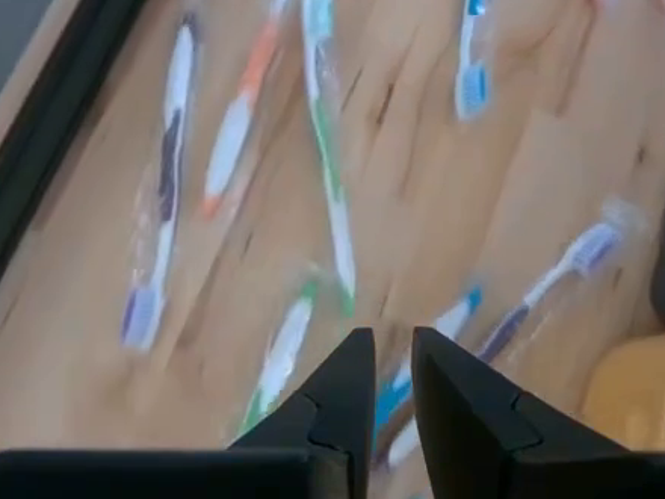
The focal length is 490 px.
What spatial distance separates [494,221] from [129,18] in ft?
0.764

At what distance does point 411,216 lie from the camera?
0.271 m

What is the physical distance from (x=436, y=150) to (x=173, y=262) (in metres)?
0.157

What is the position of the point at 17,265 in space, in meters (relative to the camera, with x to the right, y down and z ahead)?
(-0.161, 0.008, 0.256)

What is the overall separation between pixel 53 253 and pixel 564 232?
278mm

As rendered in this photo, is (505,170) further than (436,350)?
Yes

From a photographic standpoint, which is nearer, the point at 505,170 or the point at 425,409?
the point at 425,409

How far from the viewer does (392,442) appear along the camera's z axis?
0.253 meters

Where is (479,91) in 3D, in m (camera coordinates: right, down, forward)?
(0.086, -0.092, 0.283)

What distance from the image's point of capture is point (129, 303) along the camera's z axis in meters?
0.257

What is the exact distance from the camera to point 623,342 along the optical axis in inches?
10.55

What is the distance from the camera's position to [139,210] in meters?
0.263

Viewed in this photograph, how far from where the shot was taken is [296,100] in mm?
277

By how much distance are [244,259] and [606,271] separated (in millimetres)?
205

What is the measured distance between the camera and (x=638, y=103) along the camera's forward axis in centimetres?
28.8

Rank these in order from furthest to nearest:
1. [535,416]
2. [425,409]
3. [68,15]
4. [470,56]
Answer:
[470,56]
[68,15]
[425,409]
[535,416]

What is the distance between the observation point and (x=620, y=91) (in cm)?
28.8

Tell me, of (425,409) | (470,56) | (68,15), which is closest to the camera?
(425,409)

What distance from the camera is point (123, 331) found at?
25.5 cm

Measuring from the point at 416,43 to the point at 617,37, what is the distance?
12.7 cm

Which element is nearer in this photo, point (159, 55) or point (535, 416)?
point (535, 416)

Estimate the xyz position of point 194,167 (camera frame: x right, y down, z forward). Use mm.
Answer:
(-74, -44, 268)

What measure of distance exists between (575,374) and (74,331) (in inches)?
10.55
